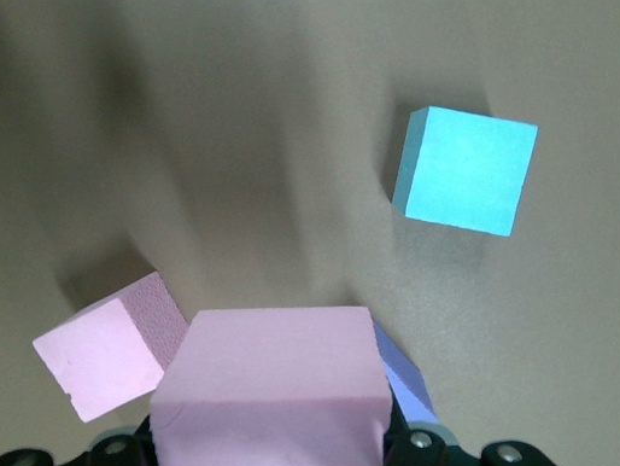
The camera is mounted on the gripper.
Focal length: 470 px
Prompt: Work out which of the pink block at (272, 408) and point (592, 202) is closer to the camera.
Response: The pink block at (272, 408).

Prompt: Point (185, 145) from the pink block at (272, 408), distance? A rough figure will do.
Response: 232 millimeters.

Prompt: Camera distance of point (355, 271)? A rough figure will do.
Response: 320 millimeters.

